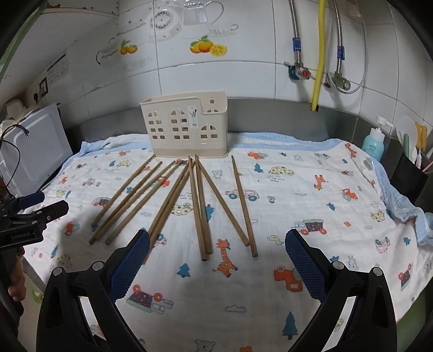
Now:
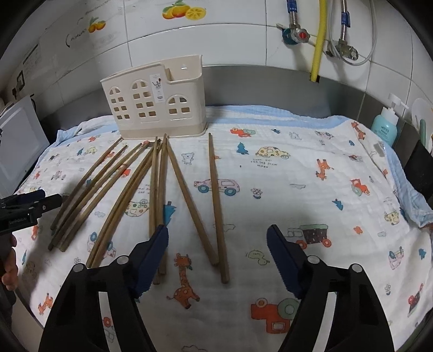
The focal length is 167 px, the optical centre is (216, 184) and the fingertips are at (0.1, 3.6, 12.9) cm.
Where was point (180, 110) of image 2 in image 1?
[210, 136]
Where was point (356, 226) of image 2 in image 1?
[345, 221]
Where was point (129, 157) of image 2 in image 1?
[166, 171]
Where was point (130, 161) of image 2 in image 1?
[168, 174]
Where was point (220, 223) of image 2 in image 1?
[248, 218]
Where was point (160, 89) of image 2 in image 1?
[195, 117]
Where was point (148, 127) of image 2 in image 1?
[180, 148]
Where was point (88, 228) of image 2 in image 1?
[135, 225]
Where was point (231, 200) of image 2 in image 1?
[253, 203]
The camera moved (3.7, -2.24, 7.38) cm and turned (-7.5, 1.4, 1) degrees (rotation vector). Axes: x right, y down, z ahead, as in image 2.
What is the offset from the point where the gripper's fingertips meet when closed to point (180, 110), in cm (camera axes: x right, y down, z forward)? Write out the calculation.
Match in image 1: (210, 136)
Lens distortion: too large to triangulate
Depth ~ 25.8 cm
Right of the camera ~ -6.0 cm
Down from the camera ~ -12.4 cm
Offset = (right, down, depth) - fingertips = (-6.0, -12.4, 25.8) - (0.1, 3.6, 12.9) = (-6.1, -16.0, 12.9) cm
If I closed now, would that point be between the fingertips? no
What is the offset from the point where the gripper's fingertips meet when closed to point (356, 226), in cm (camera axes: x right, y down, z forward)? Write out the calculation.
Match in image 1: (345, 221)
Lens distortion: noticeable, but triangulation still works here
Corrected for the turn = (345, 221) rotated by (7.5, -1.4, -1) degrees = (337, 196)
Disparity in y = 196 - 226 = -30 px
Pixels from centre = 196 - 184 = 12 px
Depth = (focal length * move down - pixels from centre * move ahead) / disparity = (167 * (-2.24) - 12 * 7.38) / (-30) = (-374.08 - 88.56) / (-30) = -462.64 / (-30) = 15.4 cm
Right of the camera ~ 18.3 cm
Down from the camera ~ 5.5 cm
Offset = (right, down, depth) - fingertips = (18.3, 5.5, 15.4) - (0.1, 3.6, 12.9) = (18.2, 1.9, 2.5) cm
If I closed now, would that point be between the fingertips? no
